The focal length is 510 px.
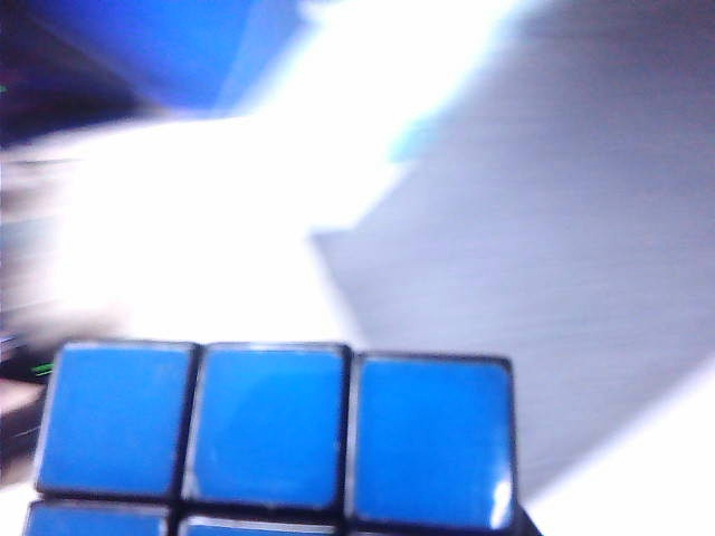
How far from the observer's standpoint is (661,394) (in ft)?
0.883

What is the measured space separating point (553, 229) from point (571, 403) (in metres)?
0.113

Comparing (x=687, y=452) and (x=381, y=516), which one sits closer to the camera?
(x=381, y=516)

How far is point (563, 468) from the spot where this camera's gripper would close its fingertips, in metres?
0.237

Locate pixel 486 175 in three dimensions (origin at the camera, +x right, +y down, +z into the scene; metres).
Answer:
(0.094, -0.069, 0.390)

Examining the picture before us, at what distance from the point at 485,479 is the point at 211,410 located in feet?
0.143

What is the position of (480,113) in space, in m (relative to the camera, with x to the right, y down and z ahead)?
(0.095, -0.124, 0.414)

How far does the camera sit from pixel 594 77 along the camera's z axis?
0.360 meters

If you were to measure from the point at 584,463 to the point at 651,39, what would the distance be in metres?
0.277

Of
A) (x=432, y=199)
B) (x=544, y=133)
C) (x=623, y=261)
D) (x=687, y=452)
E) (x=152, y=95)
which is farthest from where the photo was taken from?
(x=432, y=199)

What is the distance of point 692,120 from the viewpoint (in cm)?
30.6

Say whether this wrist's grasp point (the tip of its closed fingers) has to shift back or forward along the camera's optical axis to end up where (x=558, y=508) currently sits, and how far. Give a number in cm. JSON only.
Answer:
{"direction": "forward", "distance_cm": 19.5}

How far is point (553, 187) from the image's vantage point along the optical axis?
351 mm

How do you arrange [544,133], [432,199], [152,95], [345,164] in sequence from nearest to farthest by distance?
[152,95]
[544,133]
[432,199]
[345,164]

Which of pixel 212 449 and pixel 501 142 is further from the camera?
pixel 501 142

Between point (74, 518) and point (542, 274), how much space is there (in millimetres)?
305

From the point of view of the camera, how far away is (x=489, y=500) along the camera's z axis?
7.5 centimetres

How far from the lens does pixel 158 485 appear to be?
7.7 cm

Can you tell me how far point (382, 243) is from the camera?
430 millimetres

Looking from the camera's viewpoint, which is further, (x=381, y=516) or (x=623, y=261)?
(x=623, y=261)

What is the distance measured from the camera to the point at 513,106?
1.302 feet

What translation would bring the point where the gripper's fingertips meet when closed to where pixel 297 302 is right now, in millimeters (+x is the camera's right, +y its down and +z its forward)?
(-52, -4, 371)

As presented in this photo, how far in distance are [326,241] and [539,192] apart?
198mm

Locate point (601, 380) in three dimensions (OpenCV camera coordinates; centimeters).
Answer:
(13.5, 6.5, 29.0)

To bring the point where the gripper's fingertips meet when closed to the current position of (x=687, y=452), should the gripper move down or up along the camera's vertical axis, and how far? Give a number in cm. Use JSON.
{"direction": "down", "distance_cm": 6.2}

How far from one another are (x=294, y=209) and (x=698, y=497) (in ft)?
1.310

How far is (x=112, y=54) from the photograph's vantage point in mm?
197
